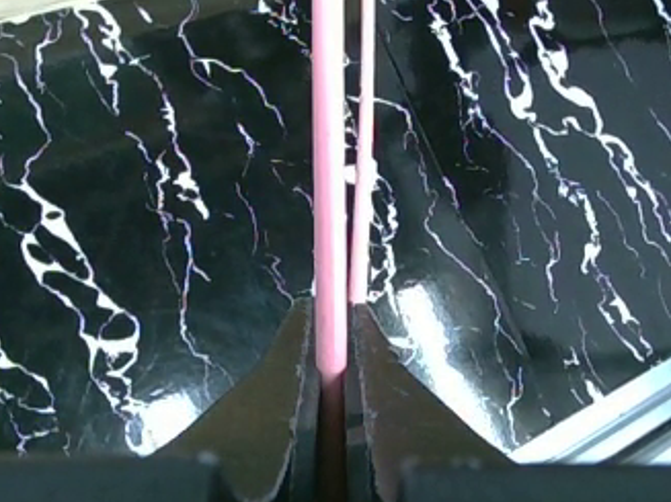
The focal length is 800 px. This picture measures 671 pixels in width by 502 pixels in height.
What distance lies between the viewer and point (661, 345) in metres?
0.488

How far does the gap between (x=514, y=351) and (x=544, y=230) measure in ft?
0.259

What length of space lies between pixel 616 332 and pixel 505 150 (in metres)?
0.128

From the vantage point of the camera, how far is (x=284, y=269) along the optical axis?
0.414 meters

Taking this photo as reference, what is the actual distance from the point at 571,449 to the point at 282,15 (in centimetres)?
29.4

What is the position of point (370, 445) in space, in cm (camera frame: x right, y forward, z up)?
(0.4, 8.1, -2.0)

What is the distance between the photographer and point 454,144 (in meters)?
0.472

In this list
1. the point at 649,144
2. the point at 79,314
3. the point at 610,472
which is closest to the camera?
the point at 610,472

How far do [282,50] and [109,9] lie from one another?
0.311ft

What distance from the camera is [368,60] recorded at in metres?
0.452

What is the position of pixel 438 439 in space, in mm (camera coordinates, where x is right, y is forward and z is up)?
(11, 84, -20)

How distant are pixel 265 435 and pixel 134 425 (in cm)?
30.3

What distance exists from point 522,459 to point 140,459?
1.377 feet

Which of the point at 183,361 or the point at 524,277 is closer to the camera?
the point at 183,361

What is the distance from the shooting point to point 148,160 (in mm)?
403

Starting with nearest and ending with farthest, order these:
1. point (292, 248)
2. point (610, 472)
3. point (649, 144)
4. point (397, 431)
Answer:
point (610, 472) → point (397, 431) → point (292, 248) → point (649, 144)

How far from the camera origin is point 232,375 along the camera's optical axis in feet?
1.282

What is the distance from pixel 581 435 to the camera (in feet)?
1.482

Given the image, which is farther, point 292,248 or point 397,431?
point 292,248

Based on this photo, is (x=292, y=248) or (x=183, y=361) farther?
(x=292, y=248)

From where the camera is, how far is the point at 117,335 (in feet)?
1.237

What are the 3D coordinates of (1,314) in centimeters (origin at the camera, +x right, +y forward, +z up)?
(-15.0, 36.1, -2.8)

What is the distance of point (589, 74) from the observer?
0.526 meters
